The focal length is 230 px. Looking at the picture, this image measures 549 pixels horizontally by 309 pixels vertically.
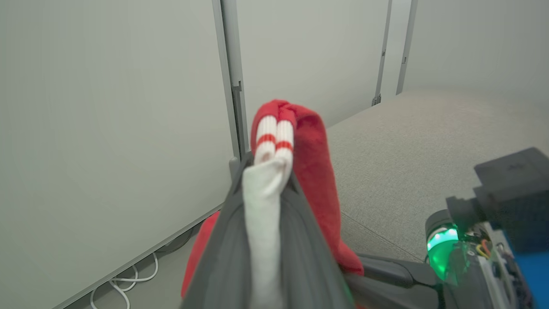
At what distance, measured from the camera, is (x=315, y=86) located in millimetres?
1024

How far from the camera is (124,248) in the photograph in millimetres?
646

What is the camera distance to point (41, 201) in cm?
47.4

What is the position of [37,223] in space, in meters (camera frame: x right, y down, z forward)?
(-0.511, 0.149, 0.479)

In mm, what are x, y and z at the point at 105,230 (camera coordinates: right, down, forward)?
(-434, 197, 593)

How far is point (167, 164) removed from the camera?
0.657 metres

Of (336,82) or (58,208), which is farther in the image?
(336,82)

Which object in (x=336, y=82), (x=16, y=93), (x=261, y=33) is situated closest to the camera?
(x=16, y=93)

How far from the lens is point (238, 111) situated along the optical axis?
2.560 ft

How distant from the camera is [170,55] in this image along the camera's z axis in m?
0.563

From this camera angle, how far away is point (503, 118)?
2.239 feet

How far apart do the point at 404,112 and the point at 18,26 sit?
0.978 metres

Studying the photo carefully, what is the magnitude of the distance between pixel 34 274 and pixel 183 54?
2.050 ft

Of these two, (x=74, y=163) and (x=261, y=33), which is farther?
(x=261, y=33)

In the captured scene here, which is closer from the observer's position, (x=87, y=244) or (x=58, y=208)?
(x=58, y=208)

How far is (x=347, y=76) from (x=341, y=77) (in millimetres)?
65

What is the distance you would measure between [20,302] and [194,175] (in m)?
0.490

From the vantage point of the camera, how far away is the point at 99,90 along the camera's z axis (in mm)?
483

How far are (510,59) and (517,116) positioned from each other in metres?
0.491

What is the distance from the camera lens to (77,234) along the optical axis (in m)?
0.546

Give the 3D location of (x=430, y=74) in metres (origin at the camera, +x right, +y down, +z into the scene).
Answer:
(0.868, -0.445, 1.262)

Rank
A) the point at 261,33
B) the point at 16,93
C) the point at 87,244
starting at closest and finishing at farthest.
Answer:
the point at 16,93 → the point at 87,244 → the point at 261,33

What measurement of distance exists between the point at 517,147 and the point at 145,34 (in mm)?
923
